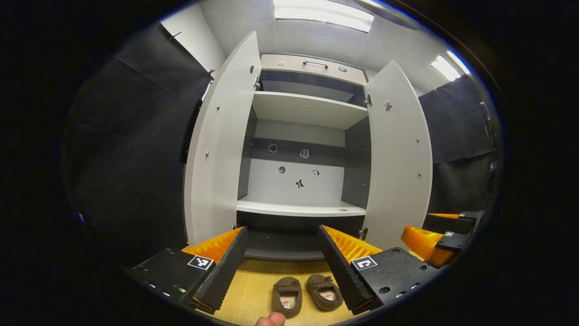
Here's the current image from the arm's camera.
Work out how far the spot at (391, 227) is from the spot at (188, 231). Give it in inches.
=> around 20.9 in
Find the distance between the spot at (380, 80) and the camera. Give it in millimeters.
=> around 432 mm
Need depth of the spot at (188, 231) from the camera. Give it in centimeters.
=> around 16.4 cm
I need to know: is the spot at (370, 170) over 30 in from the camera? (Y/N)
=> N
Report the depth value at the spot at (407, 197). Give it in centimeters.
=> around 30.8 cm
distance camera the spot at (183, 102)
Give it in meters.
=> around 0.784 m
